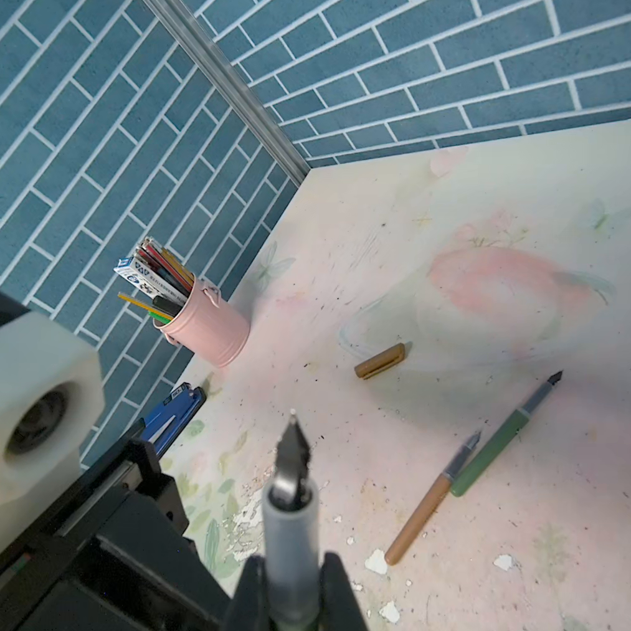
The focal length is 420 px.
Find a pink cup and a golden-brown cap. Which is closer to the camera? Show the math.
Pink cup: pixel (208, 332), depth ≈ 61.4 cm
Golden-brown cap: pixel (379, 360), depth ≈ 44.6 cm
Depths: 44.6 < 61.4
Closer to the camera: golden-brown cap
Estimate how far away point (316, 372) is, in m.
0.514
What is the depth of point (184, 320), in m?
0.591
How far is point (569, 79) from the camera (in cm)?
42.1
